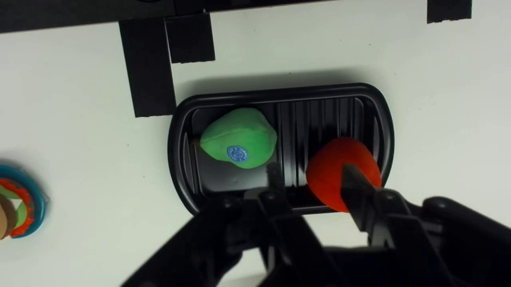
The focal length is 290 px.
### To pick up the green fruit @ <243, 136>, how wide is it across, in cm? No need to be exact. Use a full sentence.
The green fruit @ <243, 136> is approximately 7 centimetres in width.

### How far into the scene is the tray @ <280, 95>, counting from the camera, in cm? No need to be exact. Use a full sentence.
The tray @ <280, 95> has a depth from the camera of 32 centimetres.

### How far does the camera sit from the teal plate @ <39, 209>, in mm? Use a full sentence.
Along the camera's viewing axis, the teal plate @ <39, 209> is 355 millimetres out.

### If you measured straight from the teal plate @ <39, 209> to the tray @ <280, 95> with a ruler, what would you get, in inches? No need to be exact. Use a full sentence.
In the real scene, the teal plate @ <39, 209> and the tray @ <280, 95> are separated by 13 inches, point to point.

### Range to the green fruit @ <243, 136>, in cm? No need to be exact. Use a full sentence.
Measured from the camera, the green fruit @ <243, 136> is 29 centimetres away.

